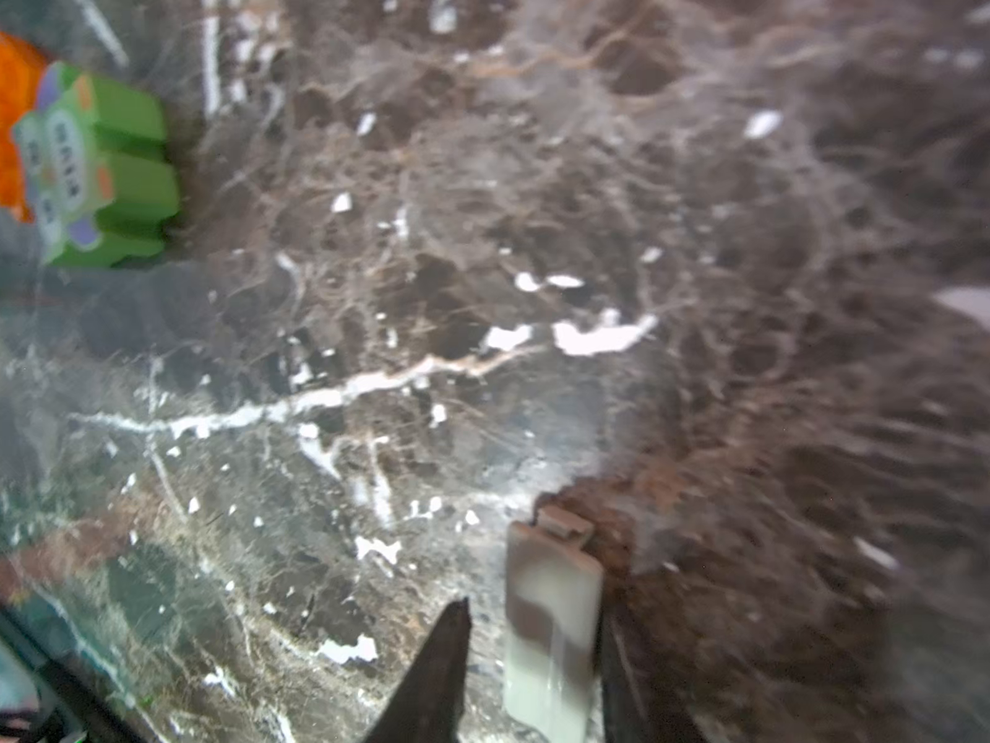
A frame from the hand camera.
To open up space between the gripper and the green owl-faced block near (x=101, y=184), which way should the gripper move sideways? right
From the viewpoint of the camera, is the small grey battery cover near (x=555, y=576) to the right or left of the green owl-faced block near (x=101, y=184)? right
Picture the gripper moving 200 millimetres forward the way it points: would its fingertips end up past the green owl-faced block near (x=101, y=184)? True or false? true
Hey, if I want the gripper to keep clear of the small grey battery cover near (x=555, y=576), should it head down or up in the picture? down
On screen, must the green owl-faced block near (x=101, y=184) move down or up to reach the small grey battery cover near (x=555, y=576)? down
